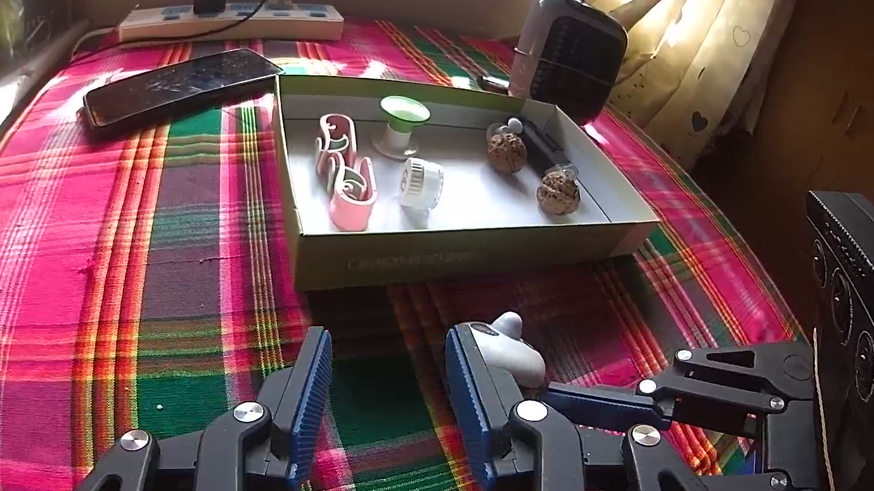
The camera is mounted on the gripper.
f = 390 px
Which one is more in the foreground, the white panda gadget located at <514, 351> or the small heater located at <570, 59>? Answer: white panda gadget
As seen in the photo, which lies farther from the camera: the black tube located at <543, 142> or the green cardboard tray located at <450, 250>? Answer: black tube
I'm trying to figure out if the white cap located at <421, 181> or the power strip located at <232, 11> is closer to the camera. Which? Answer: white cap
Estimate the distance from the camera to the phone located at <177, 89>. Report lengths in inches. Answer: 9.7
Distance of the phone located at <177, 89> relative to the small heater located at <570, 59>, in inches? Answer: 13.8
